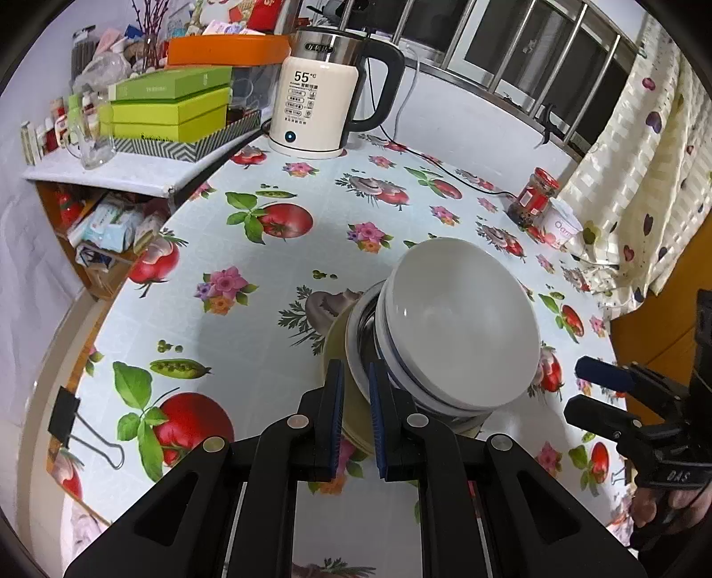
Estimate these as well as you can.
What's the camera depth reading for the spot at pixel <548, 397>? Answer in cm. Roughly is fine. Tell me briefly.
Around 26 centimetres.
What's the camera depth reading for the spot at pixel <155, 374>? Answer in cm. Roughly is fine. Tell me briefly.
Around 17 centimetres.
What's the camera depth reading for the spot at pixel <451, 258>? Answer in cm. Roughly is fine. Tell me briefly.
Around 17 centimetres.
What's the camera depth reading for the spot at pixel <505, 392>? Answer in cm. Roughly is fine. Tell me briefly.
Around 13 centimetres.
